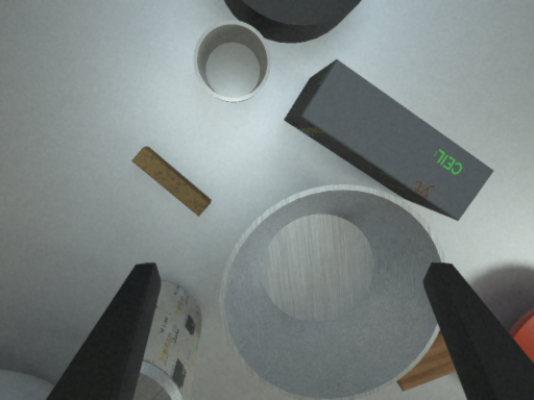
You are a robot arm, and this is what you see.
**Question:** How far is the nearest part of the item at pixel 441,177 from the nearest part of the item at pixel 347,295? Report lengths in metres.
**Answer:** 0.007

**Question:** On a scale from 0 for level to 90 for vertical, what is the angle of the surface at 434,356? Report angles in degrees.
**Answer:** 0

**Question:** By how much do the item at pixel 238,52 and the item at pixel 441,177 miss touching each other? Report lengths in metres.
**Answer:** 0.026

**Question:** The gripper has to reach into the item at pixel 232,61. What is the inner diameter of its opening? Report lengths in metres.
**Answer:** 0.044

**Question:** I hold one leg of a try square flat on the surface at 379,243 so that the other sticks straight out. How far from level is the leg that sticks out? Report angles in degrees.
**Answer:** 34

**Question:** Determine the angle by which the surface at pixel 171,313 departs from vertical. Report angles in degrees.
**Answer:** 0

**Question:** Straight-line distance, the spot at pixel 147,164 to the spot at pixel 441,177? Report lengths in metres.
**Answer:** 0.196

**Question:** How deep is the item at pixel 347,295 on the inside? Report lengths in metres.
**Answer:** 0.056

